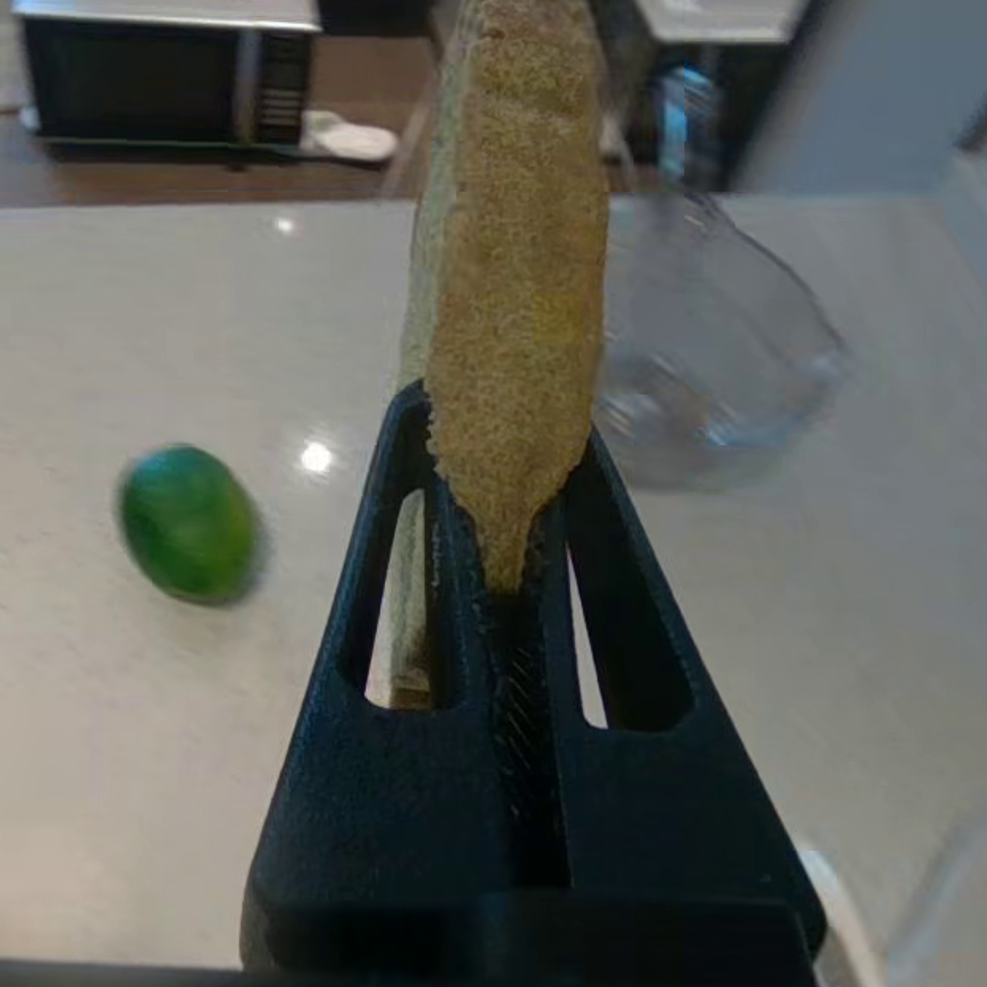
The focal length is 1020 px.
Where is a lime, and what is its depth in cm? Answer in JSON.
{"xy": [186, 510], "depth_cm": 48.6}
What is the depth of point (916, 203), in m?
0.789
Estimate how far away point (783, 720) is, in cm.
53.6
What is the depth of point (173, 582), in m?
0.488
